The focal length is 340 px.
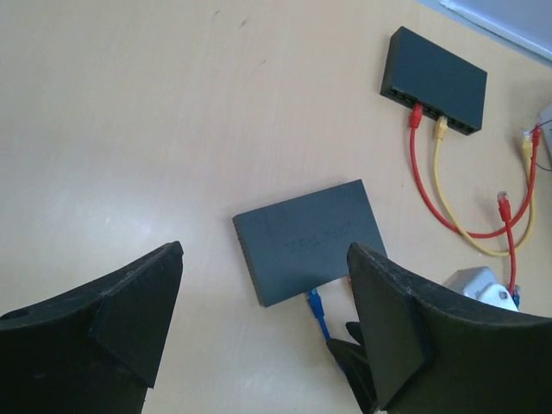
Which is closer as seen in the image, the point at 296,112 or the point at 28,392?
the point at 28,392

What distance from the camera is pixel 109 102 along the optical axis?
34.4cm

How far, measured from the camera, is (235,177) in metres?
0.37

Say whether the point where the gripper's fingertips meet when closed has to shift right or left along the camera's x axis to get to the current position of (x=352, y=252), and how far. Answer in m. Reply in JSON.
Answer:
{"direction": "right", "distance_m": 0.037}

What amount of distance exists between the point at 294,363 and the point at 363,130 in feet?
0.97

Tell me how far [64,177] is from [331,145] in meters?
0.29

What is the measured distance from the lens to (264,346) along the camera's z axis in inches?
13.90

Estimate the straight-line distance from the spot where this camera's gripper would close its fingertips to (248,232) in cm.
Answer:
19.7

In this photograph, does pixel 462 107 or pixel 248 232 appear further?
pixel 462 107

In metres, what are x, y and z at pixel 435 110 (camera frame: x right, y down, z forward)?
(0.216, -0.139, 0.460)

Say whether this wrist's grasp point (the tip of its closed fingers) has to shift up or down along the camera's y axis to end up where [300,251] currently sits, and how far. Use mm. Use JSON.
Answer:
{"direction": "down", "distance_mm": 26}

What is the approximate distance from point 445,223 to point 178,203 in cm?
34.4

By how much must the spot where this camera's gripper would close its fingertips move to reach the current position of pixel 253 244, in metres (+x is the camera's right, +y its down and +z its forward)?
(-0.020, 0.017, 0.195)

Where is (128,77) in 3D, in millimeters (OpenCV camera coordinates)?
(-158, -143, 355)

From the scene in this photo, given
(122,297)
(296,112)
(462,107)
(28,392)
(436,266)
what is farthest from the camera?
(462,107)

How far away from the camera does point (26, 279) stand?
0.974 ft

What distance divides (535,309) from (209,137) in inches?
20.18

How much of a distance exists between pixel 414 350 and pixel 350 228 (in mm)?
308

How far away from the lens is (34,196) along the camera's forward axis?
309mm

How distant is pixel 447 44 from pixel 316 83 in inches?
9.72

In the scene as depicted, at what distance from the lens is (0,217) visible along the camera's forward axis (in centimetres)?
29.9

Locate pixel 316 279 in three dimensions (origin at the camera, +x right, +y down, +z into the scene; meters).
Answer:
(0.040, 0.072, 0.360)

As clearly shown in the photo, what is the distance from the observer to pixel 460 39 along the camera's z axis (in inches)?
20.70

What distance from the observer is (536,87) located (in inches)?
22.20

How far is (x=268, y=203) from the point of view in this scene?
1.249 feet

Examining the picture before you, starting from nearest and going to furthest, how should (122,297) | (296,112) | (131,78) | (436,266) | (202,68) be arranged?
(122,297) → (131,78) → (202,68) → (296,112) → (436,266)

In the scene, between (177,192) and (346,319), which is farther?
(346,319)
